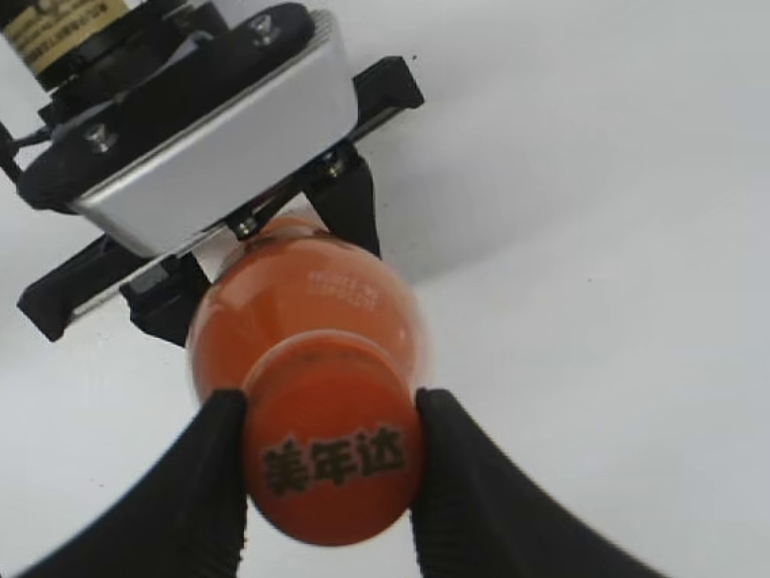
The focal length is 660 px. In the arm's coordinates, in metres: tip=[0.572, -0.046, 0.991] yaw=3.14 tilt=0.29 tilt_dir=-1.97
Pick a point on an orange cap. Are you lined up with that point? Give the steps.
Orange cap: at (332, 468)
Going straight down, the gripper lands at: (333, 439)
Offset right in the picture ≈ -0.003 m
Offset up in the picture ≈ 0.003 m
Picture right, in the arm's axes = (cos(yaw), sin(yaw)) = (cos(3.14), sin(3.14)) = (-1.000, 0.002)
Picture up, in the arm's axes = (-sin(yaw), cos(yaw)) = (-0.002, -1.000)
Move = offset right × picture right + offset up × picture up = -0.003 × (-1.000, 0.002) + 0.003 × (-0.002, -1.000) = (0.003, -0.003) m
Goal = tip + move = (0.572, -0.046) + (0.003, -0.003) = (0.575, -0.049) m
Length of the move = √(0.003² + (-0.003)²) = 0.004 m
Lined up (within 0.02 m)? 0.004 < 0.02, so yes
